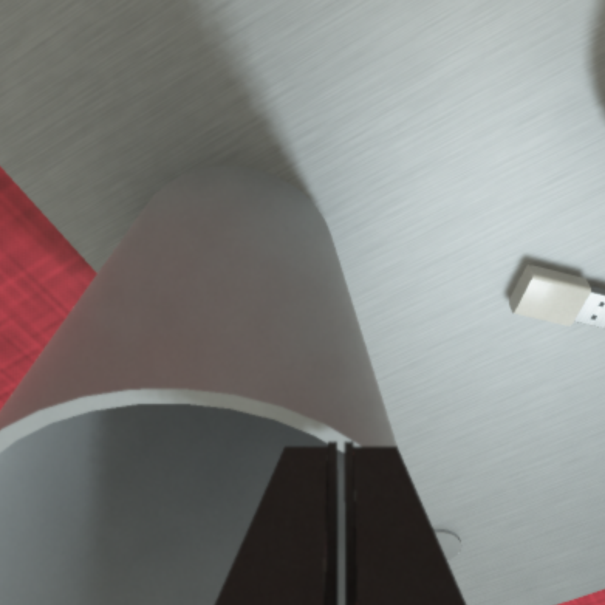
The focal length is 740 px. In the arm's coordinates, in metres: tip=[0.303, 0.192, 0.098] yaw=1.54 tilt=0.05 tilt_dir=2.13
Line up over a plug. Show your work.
Plug: at (562, 299)
Where the gripper would land: (323, 148)
Offset right in the picture: about 0.075 m
Offset up in the picture: about -0.049 m
Picture right, in the arm's axes = (cos(yaw), sin(yaw)) = (cos(1.54), sin(1.54)) = (0.031, 1.000)
Picture up, in the arm's axes = (-sin(yaw), cos(yaw)) = (-1.000, 0.031)
Move = offset right * picture right + offset up * picture up = 0.075 * (0.031, 1.000) + (-0.049) * (-1.000, 0.031) = (0.051, 0.073) m
Target = tip + move = (0.303, 0.192) + (0.051, 0.073) = (0.354, 0.265) m
Distance to move = sqrt(0.051^2 + 0.073^2) = 0.089 m
Lined up before moving (within 0.02 m)? 0.089 >= 0.02, so no
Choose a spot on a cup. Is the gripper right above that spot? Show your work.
Cup: at (163, 485)
Where the gripper would land: (323, 148)
Offset right in the picture: about -0.045 m
Offset up in the picture: about -0.066 m
Picture right, in the arm's axes = (cos(yaw), sin(yaw)) = (cos(1.54), sin(1.54)) = (0.031, 1.000)
Picture up, in the arm's axes = (-sin(yaw), cos(yaw)) = (-1.000, 0.031)
Move = offset right * picture right + offset up * picture up = -0.045 * (0.031, 1.000) + (-0.066) * (-1.000, 0.031) = (0.065, -0.047) m
Target = tip + move = (0.303, 0.192) + (0.065, -0.047) = (0.368, 0.145) m
Distance to move = sqrt(0.065^2 + (-0.047)^2) = 0.080 m
Lined up (within 0.02 m)? 0.080 >= 0.02, so no
